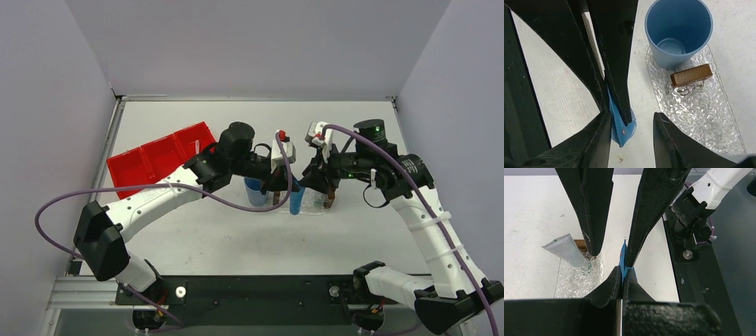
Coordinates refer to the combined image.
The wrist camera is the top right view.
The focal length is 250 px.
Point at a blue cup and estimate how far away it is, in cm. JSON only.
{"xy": [678, 27], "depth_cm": 40.4}
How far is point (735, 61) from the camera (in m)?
0.439
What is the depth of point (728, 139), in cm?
41.5
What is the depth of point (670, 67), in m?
0.404
